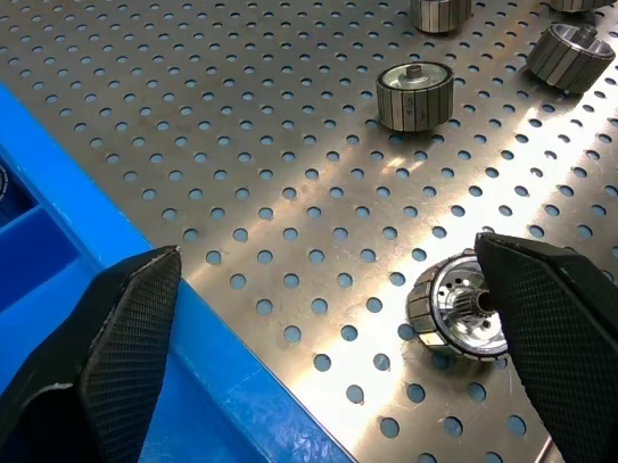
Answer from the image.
How wide is the shiny silver metal roller near (414, 90), for grasping purposes? Use m. Roughly is fine. Leave out the unit. 0.04
Distance of the shiny silver metal roller near (414, 90) from the lens? Use m. Roughly is fine. Leave out the unit. 0.22
